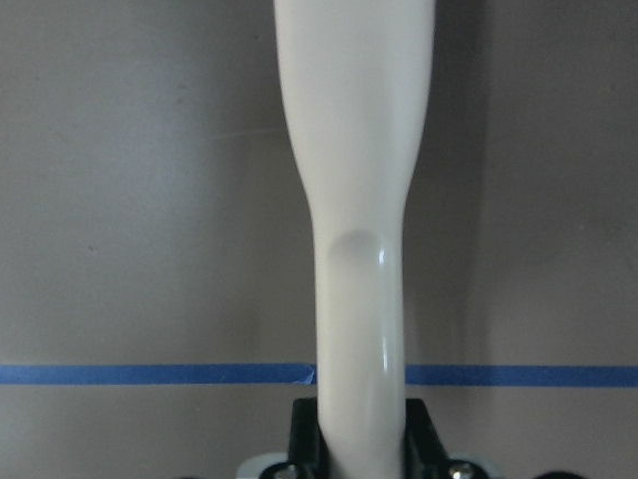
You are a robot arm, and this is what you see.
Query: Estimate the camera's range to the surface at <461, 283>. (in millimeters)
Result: 198 millimeters
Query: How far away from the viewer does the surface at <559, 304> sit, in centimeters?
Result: 20 centimeters
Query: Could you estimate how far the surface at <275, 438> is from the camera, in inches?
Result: 9 inches
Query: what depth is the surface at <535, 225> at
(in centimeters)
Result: 19 centimeters
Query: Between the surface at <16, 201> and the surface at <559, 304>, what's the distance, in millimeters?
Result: 218 millimeters
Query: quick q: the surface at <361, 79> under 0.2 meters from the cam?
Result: yes
